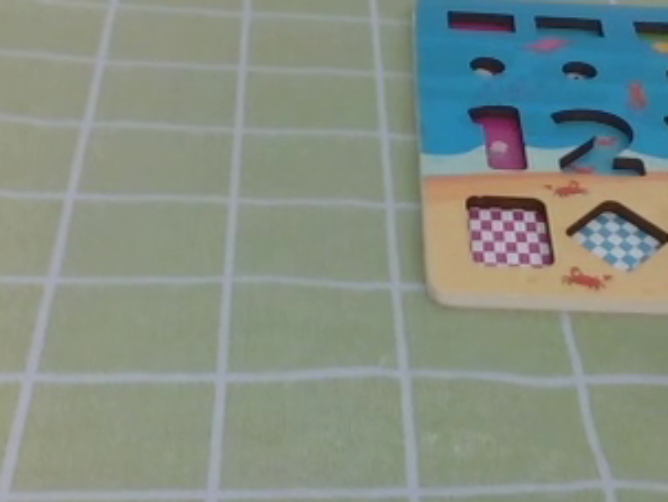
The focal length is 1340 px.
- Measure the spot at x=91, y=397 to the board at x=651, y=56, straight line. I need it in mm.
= 233
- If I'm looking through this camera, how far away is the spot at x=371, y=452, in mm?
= 301
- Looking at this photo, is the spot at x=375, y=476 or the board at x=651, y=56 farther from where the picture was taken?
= board at x=651, y=56
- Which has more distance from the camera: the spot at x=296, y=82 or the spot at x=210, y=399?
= spot at x=296, y=82
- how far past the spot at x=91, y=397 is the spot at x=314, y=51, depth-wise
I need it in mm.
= 136
